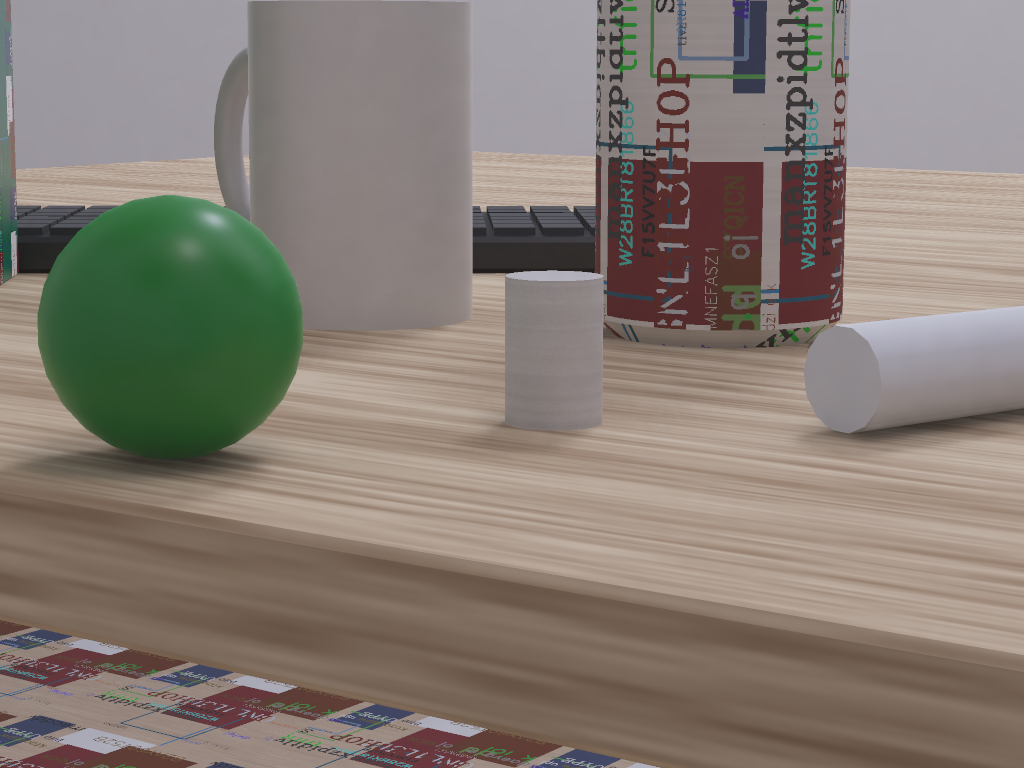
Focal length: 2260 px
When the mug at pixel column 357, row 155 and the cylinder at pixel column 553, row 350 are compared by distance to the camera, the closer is the cylinder.
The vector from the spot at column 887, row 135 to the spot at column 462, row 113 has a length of 3039 millimetres.
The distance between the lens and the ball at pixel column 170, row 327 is 460 millimetres.
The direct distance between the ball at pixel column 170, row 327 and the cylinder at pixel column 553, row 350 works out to 102 millimetres.
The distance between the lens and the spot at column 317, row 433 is 522 millimetres.
